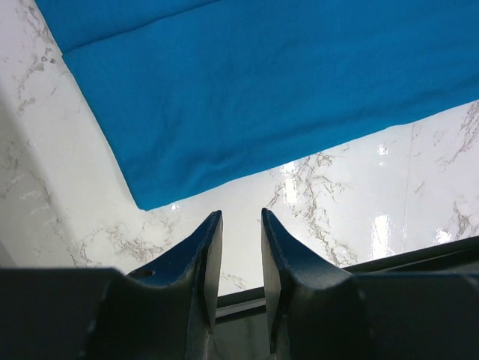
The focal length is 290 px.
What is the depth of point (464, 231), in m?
0.318
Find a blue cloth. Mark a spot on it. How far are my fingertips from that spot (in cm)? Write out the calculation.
Where the fingertips would meet: pixel (240, 218), depth ≈ 14.9 cm
Blue cloth: pixel (217, 93), depth ≈ 21.6 cm
Forward = object depth - fingertip depth = 21.6 - 14.9 = 6.7 cm
Right of the fingertips ≈ -1.8 cm
Down from the fingertips ≈ -8.3 cm
Straight-line distance = sqrt(forward^2 + right^2 + down^2) = sqrt(6.7^2 + (-1.8)^2 + (-8.3)^2) = 10.8 cm
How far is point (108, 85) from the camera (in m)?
0.203
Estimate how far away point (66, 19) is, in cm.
18.5
